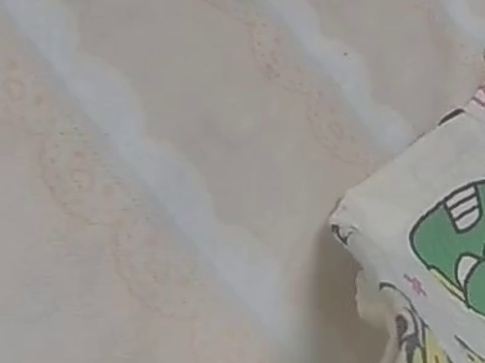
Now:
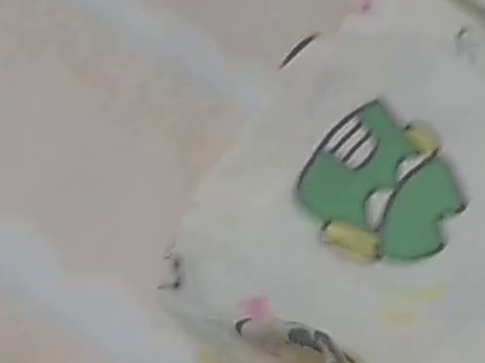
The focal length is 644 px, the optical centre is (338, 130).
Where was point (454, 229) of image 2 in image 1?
moved
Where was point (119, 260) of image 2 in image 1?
out of view
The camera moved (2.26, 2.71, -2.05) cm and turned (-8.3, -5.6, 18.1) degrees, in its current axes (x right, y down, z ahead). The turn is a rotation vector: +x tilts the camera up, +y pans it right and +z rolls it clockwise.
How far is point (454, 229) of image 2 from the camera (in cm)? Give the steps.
In image 1: it moved, so can't triangulate
Depth by eye ≈ 18.4 cm
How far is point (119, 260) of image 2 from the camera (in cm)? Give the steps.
In image 1: out of view, so can't triangulate
Depth by eye ≈ 16.3 cm
